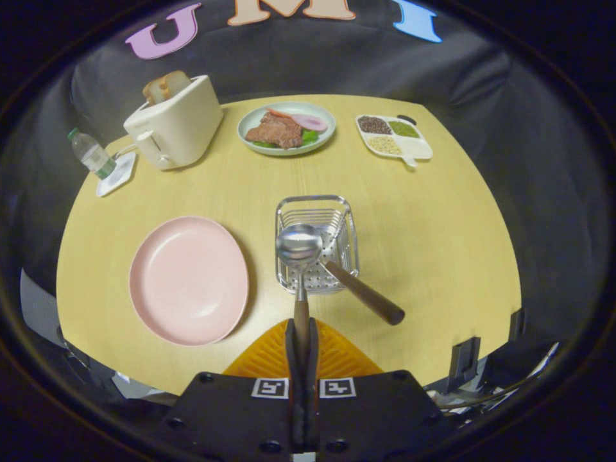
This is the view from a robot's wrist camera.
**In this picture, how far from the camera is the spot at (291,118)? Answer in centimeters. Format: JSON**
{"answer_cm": 36.8}

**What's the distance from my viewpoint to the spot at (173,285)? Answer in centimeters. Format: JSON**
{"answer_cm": 25.5}

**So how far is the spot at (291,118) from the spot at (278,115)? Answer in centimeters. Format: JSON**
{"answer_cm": 3.1}

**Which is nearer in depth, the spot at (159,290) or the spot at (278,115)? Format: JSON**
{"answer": "spot at (159,290)"}

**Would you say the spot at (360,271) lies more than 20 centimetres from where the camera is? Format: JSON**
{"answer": true}

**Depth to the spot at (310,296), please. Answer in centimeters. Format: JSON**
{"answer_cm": 26.2}

